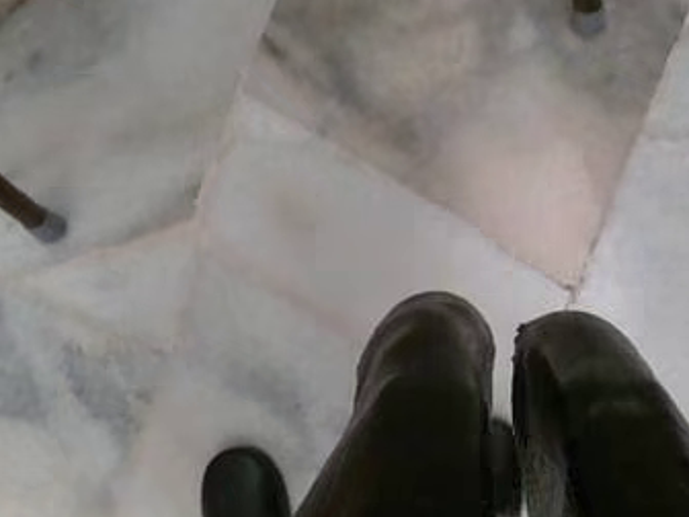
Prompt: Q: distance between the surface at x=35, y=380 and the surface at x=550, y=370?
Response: 693 mm

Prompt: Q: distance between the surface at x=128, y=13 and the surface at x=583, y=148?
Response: 388 mm

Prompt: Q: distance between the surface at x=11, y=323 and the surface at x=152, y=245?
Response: 137 mm

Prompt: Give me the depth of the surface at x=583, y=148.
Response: 633 mm

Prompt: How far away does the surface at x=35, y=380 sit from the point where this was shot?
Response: 708 mm

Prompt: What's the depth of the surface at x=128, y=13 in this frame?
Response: 715 mm

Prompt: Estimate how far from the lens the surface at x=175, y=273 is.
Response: 689 mm

